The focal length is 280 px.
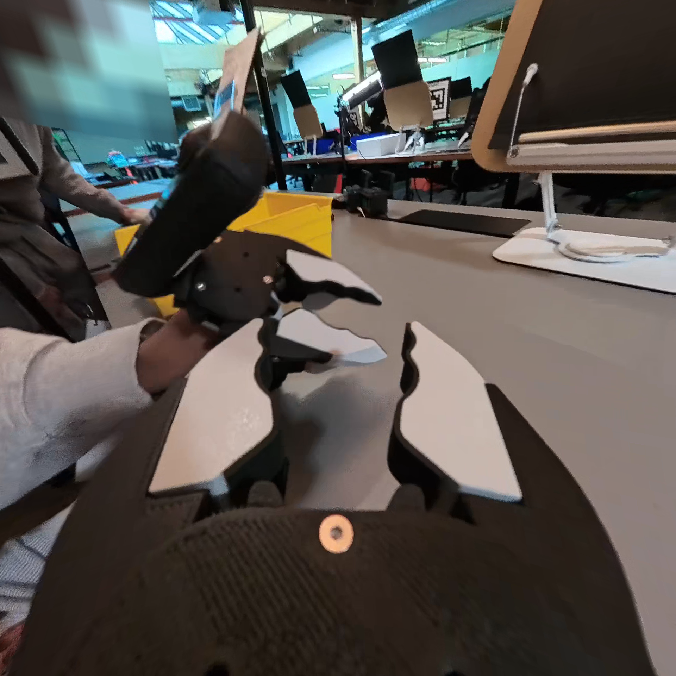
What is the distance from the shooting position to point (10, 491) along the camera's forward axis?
197mm

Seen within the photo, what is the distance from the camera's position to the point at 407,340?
120 mm

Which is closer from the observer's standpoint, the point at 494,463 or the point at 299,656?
the point at 299,656

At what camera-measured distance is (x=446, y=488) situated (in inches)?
2.51

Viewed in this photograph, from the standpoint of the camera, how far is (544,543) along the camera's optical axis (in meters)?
0.054

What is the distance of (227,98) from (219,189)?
4.255 feet

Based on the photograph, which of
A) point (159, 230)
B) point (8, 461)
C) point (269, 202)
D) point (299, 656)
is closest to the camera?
point (299, 656)

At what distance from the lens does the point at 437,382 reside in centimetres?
9.1

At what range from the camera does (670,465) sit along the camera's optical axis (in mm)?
174

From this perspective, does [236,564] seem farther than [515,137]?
No

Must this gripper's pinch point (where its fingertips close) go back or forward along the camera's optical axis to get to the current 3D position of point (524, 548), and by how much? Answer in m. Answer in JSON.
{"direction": "back", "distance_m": 0.093}

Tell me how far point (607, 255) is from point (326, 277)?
15.93 inches

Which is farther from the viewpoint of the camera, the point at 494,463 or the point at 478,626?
the point at 494,463

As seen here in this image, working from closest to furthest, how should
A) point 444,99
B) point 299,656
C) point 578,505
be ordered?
point 299,656 < point 578,505 < point 444,99

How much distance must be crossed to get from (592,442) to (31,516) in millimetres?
470

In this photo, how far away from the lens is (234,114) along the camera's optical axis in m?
0.113

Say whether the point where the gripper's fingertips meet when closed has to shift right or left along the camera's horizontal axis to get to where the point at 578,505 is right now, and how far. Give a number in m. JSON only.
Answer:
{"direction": "right", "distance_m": 0.051}

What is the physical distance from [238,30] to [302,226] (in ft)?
23.249

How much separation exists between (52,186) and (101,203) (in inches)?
4.07

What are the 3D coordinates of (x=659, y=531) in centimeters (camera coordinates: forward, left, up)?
(14.9, -16.9, -10.2)

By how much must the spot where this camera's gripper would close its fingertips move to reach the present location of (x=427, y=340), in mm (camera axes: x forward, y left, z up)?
(-33, -36, -8)

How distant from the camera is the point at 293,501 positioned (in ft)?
0.602

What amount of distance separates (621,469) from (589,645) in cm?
19.8

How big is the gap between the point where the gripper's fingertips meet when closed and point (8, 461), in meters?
0.237

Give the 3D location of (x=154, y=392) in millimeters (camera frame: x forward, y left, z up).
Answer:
(208, 135, -40)

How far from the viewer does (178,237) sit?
13.1 centimetres

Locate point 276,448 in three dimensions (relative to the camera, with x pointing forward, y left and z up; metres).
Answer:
(0.075, 0.016, -0.029)
